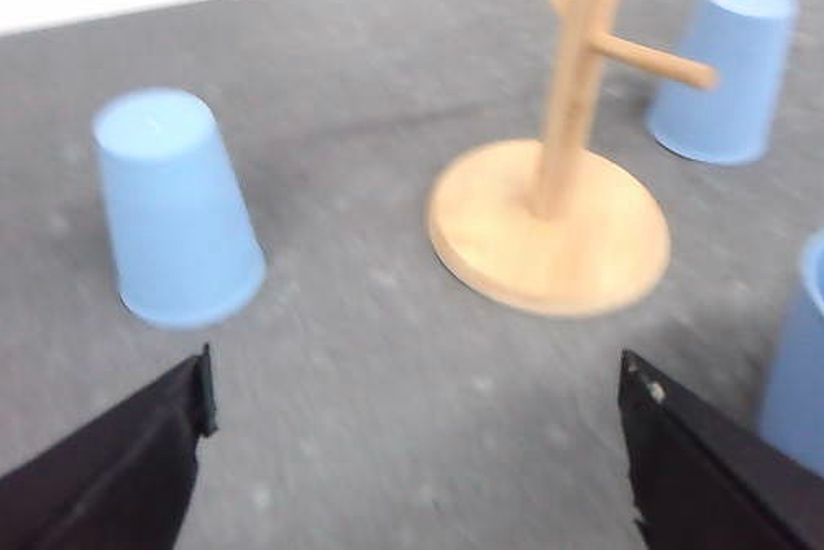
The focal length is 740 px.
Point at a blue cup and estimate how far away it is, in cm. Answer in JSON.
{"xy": [189, 261], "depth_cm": 39.7}
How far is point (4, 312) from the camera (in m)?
0.423
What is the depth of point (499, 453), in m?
0.365
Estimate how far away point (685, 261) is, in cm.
46.4
